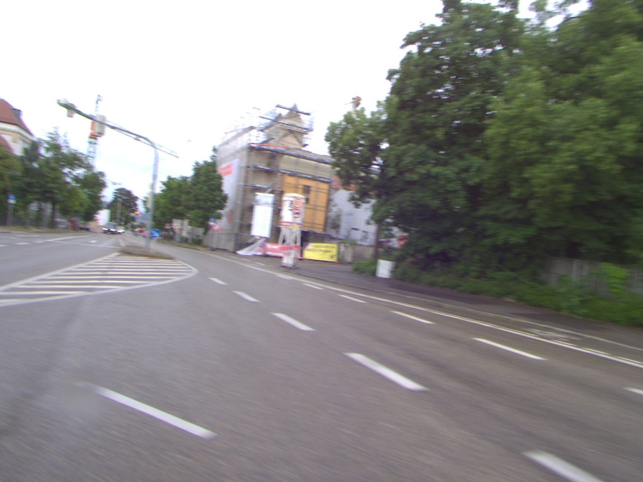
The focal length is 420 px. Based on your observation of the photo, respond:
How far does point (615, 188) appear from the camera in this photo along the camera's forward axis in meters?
13.8

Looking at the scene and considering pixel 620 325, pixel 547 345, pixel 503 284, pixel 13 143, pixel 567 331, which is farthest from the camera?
pixel 13 143

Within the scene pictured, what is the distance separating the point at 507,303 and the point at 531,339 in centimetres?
797

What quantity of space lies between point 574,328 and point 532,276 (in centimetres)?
648

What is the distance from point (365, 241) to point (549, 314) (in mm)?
37772

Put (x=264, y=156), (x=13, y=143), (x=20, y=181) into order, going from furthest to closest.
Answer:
(x=13, y=143), (x=264, y=156), (x=20, y=181)

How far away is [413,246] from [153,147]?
14981 mm

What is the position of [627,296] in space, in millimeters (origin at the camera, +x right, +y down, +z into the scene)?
(10479, 1838, 14007)

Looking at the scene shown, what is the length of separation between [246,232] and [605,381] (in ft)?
144

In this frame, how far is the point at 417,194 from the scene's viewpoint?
2069cm

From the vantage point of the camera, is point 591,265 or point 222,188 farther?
point 222,188

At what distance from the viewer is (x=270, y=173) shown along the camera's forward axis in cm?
4800

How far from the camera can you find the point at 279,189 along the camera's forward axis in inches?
1890

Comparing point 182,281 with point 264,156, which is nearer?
point 182,281

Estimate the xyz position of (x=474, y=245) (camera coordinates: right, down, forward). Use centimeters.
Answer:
(745, 19, 2025)

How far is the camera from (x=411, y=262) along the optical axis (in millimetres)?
23850

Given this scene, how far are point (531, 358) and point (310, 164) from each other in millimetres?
43939

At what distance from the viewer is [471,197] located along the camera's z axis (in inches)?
833

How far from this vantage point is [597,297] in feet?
48.8

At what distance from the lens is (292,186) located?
47381 millimetres

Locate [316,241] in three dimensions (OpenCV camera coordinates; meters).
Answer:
(-0.59, 0.03, 51.00)

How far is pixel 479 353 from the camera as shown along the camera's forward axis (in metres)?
7.61

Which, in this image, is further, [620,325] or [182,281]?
[620,325]
